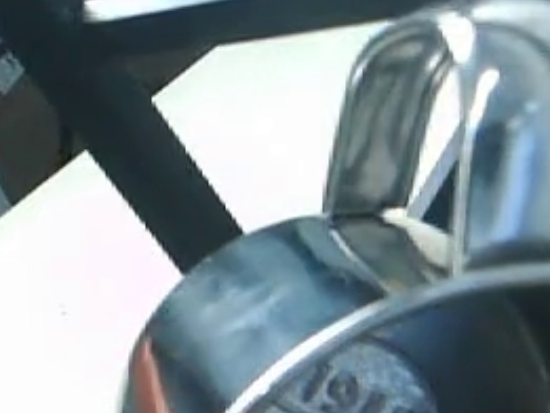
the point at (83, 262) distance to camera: 33.9in
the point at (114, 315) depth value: 30.5in
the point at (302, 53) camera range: 36.3in
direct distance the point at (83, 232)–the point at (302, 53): 9.7in
